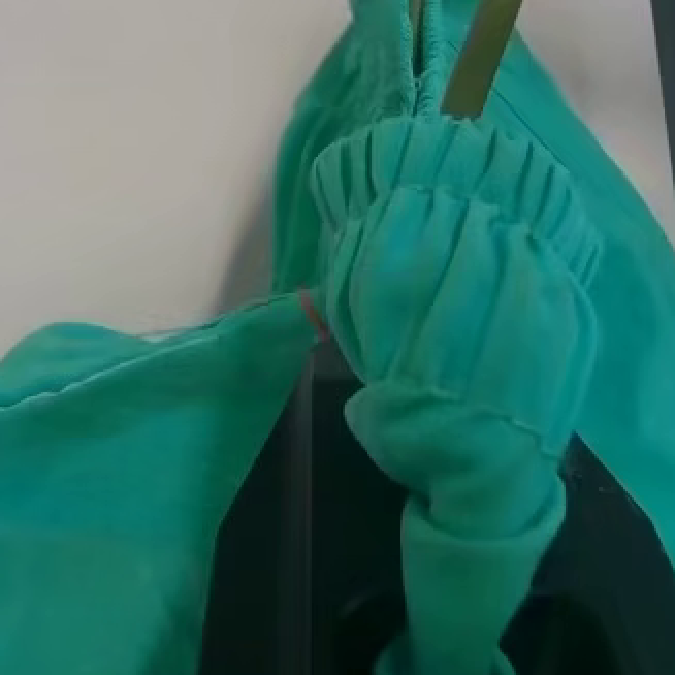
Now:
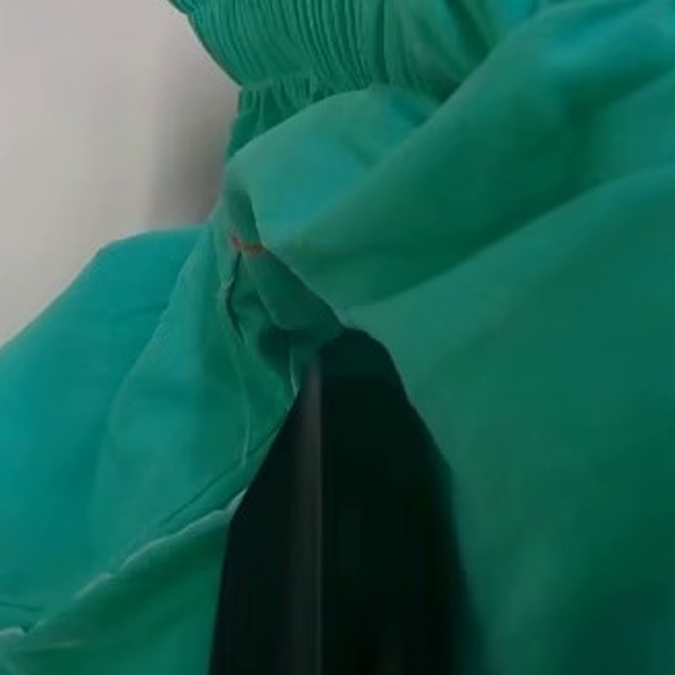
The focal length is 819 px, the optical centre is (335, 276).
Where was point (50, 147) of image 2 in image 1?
[103, 257]
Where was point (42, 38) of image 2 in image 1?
[119, 170]
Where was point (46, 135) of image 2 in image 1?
[102, 247]
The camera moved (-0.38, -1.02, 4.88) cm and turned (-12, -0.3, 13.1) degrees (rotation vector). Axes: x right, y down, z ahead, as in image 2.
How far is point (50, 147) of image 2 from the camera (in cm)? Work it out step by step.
In image 1: (103, 257)
Lens distortion: small
With the camera's turn undone = (103, 257) rotated by (12, 0.3, -13.1) degrees = (85, 138)
Parallax in x = 85 - 50 = 35 px
Pixels from centre = 85 - 335 = -250 px
Depth = (focal length · move right - pixels from centre · move ahead) / parallax = (819 · (-0.38) - (-250) · 4.88) / 35 = (-311.22 - (-1220)) / 35 = 908.78 / 35 = 26.0 cm
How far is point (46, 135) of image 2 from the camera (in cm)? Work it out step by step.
In image 1: (102, 247)
Lens distortion: small
With the camera's turn undone = (102, 247) rotated by (12, 0.3, -13.1) degrees = (81, 128)
Parallax in x = 81 - 46 = 35 px
Pixels from centre = 81 - 335 = -254 px
Depth = (focal length · move right - pixels from centre · move ahead) / parallax = (819 · (-0.38) - (-254) · 4.88) / 35 = (-311.22 - (-1239.52)) / 35 = 928.3 / 35 = 26.5 cm
